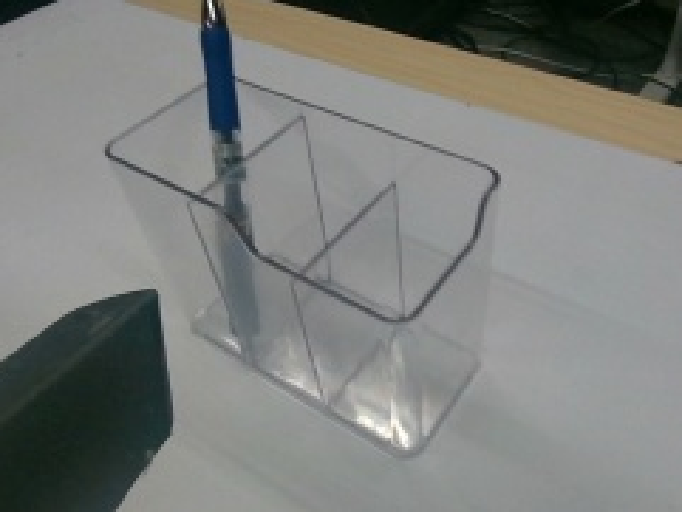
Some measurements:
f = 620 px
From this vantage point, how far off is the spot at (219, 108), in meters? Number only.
0.241

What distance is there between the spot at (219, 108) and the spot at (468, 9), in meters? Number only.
1.835

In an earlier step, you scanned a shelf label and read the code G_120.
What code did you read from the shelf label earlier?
G_120

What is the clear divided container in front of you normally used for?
Holding pens and stationery

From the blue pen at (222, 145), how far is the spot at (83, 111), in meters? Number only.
0.245

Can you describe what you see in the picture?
A clear plastic holder with three compartments stands on a white surface with a blue pen in one of them, and a dark gripper part shows at the left edge.

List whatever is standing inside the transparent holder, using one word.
Pen

